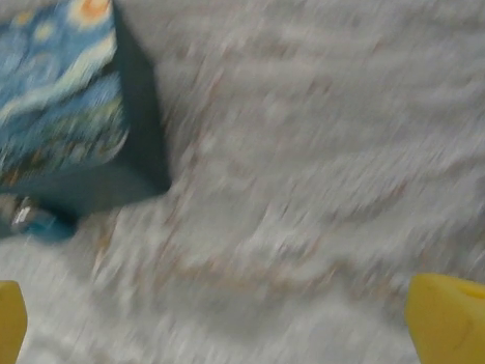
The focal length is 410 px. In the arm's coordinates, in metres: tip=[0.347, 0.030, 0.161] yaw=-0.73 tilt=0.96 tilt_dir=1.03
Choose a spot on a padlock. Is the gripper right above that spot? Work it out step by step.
Padlock: pixel (46, 224)
Where the gripper would land: (285, 332)
Error right in the picture ≈ -0.141 m
Error up in the picture ≈ 0.064 m
Picture right, in the arm's axes = (cos(yaw), sin(yaw)) = (cos(-0.73), sin(-0.73)) = (0.745, -0.667)
Picture up, in the arm's axes = (-sin(yaw), cos(yaw)) = (0.667, 0.745)
Move = error right × picture right + error up × picture up = -0.141 × (0.745, -0.667) + 0.064 × (0.667, 0.745) = (-0.062, 0.142) m
New position = tip + move = (0.347, 0.030) + (-0.062, 0.142) = (0.285, 0.172) m
Distance to move = √((-0.062)² + 0.142²) = 0.155 m
Lined up (within 0.02 m)? 0.155 ≥ 0.02, so no
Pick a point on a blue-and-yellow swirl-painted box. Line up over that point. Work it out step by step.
Blue-and-yellow swirl-painted box: pixel (11, 107)
Where the gripper would land: (285, 332)
Error right in the picture ≈ -0.140 m
Error up in the picture ≈ 0.120 m
Picture right, in the arm's axes = (cos(yaw), sin(yaw)) = (cos(-0.73), sin(-0.73)) = (0.745, -0.667)
Picture up, in the arm's axes = (-sin(yaw), cos(yaw)) = (0.667, 0.745)
Move = error right × picture right + error up × picture up = -0.140 × (0.745, -0.667) + 0.120 × (0.667, 0.745) = (-0.024, 0.183) m
New position = tip + move = (0.347, 0.030) + (-0.024, 0.183) = (0.323, 0.213) m
Distance to move = √((-0.024)² + 0.183²) = 0.185 m
Lined up before the move (within 0.02 m)? 0.185 ≥ 0.02, so no
